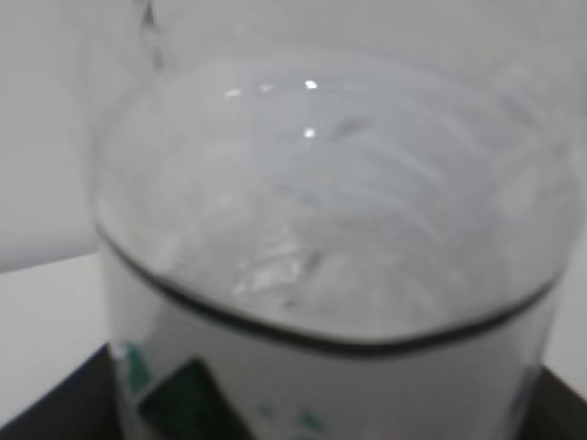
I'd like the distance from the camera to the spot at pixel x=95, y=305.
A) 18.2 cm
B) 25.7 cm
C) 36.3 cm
C
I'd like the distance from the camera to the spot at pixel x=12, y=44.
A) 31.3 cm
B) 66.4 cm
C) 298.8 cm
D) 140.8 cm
A
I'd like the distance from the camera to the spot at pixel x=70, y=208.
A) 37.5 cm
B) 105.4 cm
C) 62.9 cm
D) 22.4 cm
A
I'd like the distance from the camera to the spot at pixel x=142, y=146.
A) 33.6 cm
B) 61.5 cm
A
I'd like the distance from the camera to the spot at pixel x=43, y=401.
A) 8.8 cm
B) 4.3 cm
A
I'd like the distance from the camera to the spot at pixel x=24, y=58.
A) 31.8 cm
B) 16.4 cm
A
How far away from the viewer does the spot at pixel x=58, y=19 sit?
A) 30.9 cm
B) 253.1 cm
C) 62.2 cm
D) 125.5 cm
A
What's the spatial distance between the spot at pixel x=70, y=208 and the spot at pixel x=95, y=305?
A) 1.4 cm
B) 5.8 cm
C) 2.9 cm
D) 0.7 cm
B
